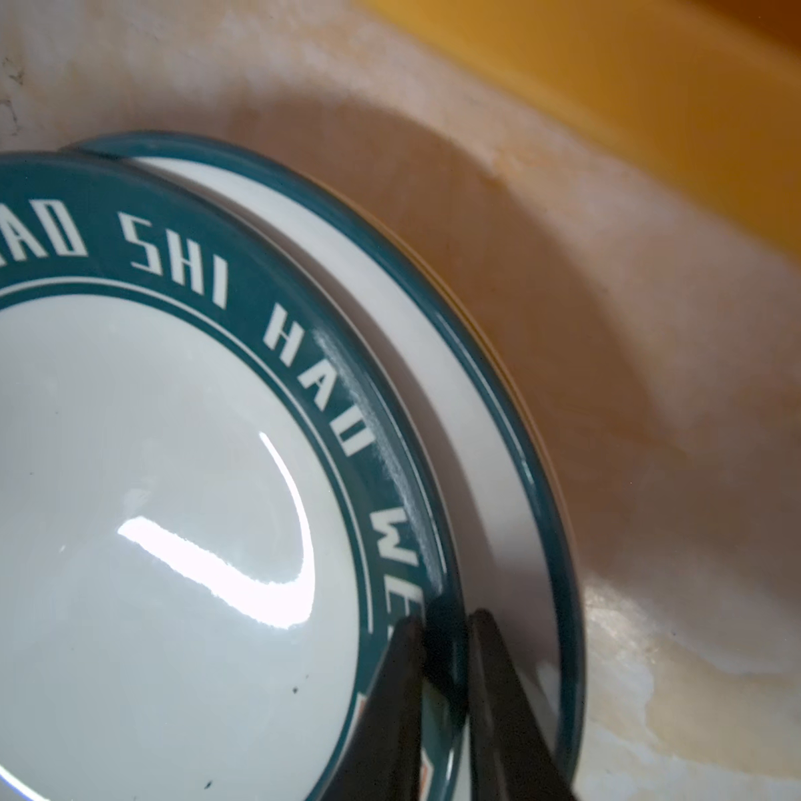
> How far does the lettered plate at pixel (125, 465) sit to either side of the jaws? Round it. Reply in plain English.
Maybe 8 cm left.
> Depth estimate for the lettered plate at pixel (125, 465), please. Round it. Reply in plain English.
Somewhere near 12 cm.
